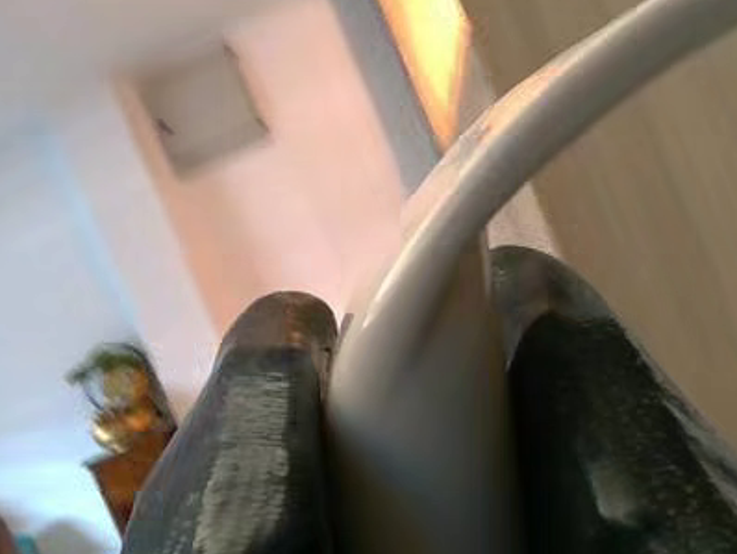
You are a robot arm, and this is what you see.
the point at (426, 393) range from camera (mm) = 65
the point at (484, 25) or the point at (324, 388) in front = point at (324, 388)
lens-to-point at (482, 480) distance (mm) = 67
